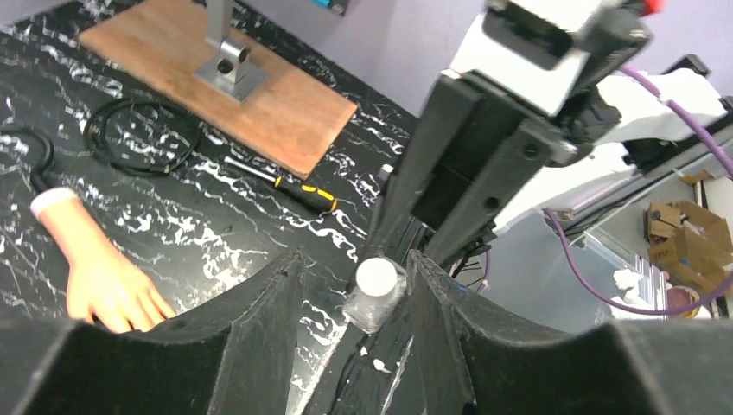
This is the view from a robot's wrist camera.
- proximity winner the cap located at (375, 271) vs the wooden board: The cap
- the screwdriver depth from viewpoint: 0.61 metres
